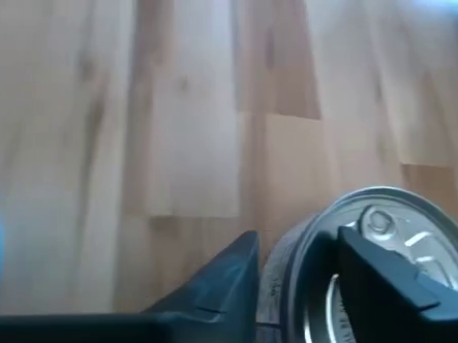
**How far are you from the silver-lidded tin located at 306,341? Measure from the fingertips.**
about 0.031m

